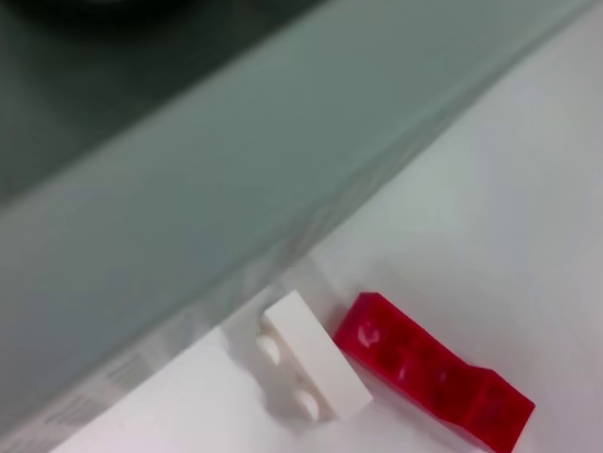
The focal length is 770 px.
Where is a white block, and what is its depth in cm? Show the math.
Pixel: (295, 340)
Opposite edges: (271, 308), (348, 418)
Apparent span = √((348 - 271)² + (418 - 308)²) = 134 px
Actual span ≈ 3.0 cm
Distance = focal length · actual span / apparent span = 770 · 3.0 / 134 = 17.2 cm
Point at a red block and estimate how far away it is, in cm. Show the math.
Pixel: (467, 397)
Opposite edges: (347, 315), (521, 433)
Apparent span = √((521 - 347)² + (433 - 315)²) = 210 px
Actual span ≈ 4.9 cm
Distance = focal length · actual span / apparent span = 770 · 4.9 / 210 = 18.0 cm
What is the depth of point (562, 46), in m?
0.226
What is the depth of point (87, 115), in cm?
20.8
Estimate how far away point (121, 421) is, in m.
0.186
